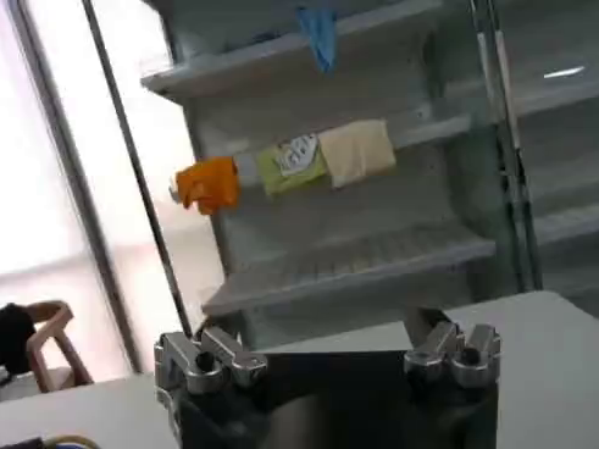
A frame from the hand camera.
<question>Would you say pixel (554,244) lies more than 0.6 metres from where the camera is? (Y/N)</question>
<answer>Y.</answer>
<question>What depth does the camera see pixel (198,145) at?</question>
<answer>1.61 metres.</answer>
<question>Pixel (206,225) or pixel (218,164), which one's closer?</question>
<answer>Pixel (218,164).</answer>
